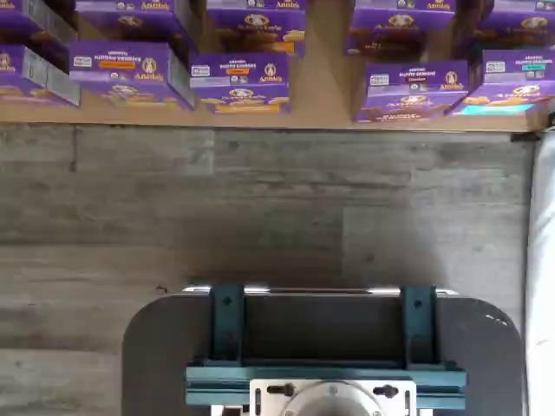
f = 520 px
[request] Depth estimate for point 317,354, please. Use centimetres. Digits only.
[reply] 67.1
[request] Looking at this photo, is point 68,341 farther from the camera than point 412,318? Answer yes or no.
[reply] Yes.
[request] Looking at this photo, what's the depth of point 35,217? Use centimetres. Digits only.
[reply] 100.2
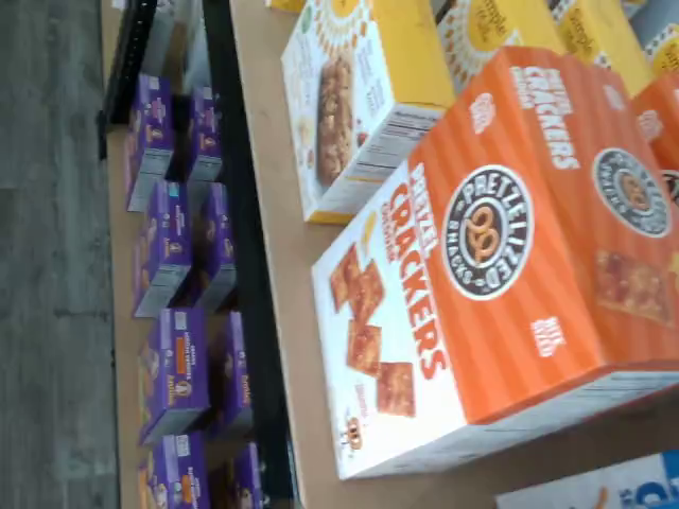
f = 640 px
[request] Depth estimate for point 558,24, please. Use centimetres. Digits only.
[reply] 51.8
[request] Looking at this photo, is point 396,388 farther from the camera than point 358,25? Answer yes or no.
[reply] No.
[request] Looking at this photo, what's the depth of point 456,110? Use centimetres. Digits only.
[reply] 29.0
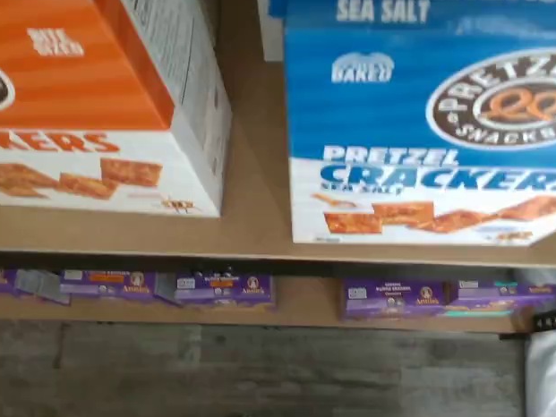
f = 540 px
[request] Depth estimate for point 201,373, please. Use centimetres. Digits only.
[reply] 100.4
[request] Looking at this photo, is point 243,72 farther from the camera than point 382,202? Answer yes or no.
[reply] Yes.
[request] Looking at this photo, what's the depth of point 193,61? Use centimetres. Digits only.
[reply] 23.6
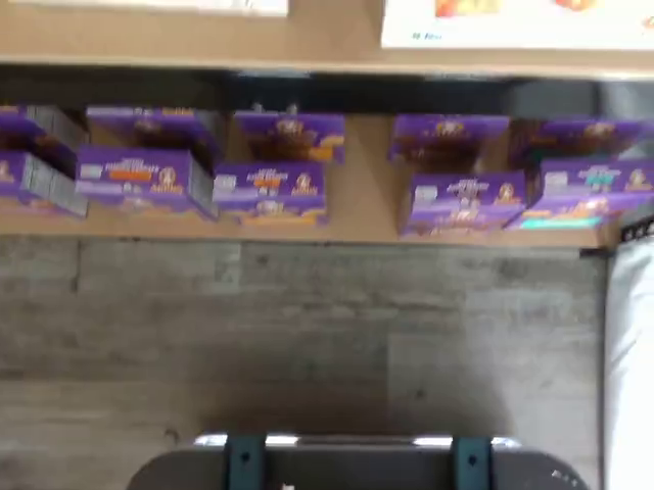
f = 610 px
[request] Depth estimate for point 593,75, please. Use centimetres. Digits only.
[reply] 30.2
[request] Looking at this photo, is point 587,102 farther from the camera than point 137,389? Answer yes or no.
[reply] No.
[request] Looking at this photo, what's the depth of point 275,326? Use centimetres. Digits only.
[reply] 100.5
